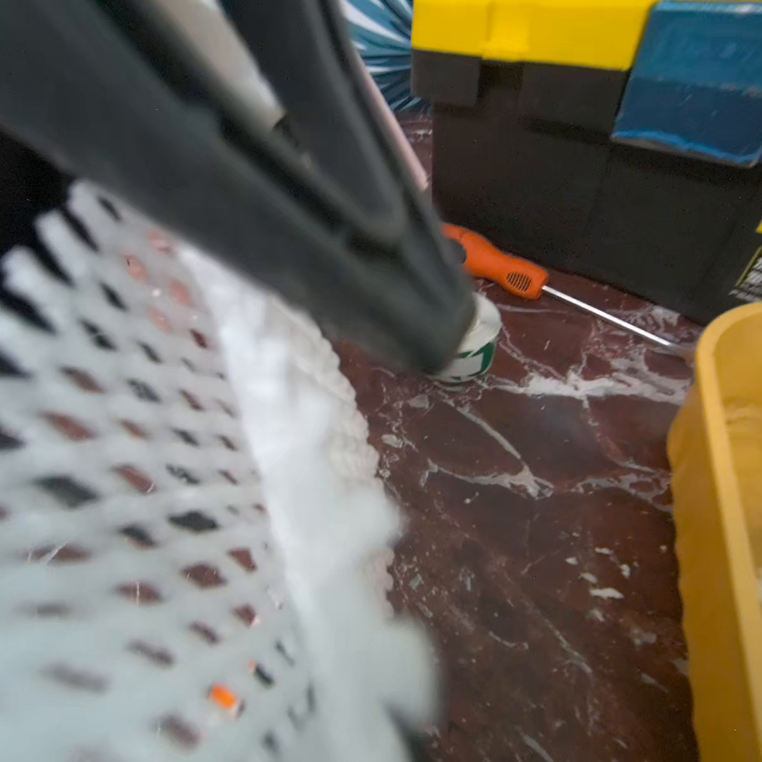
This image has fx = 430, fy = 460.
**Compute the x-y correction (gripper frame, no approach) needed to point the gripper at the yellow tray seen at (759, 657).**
119 mm right; 28 mm down

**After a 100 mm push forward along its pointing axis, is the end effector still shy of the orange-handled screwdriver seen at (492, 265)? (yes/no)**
Yes

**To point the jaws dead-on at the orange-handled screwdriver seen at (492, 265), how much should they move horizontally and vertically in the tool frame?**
124 mm right; 15 mm up

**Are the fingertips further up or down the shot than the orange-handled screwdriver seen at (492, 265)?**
Down

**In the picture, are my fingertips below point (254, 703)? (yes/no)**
No

